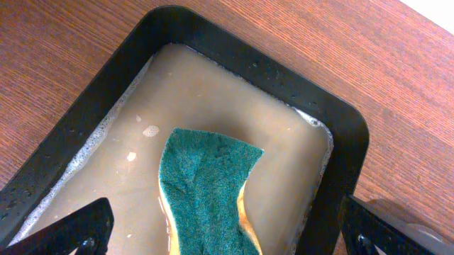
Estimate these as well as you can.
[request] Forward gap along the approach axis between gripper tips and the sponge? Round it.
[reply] 2 inches.
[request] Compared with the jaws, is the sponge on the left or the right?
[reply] Left.
